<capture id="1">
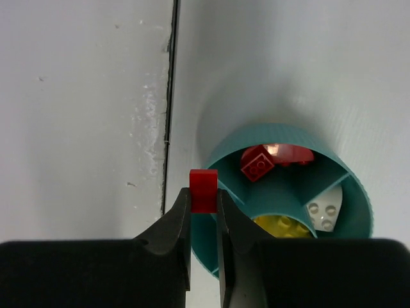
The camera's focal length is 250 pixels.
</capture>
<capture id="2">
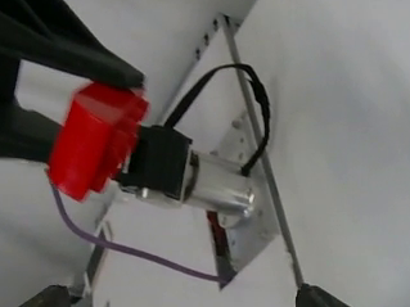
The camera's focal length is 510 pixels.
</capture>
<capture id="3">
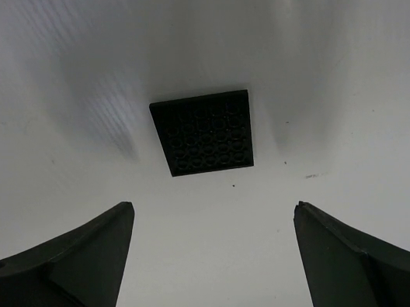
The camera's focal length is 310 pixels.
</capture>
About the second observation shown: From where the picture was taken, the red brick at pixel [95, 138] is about seventeen centimetres away.
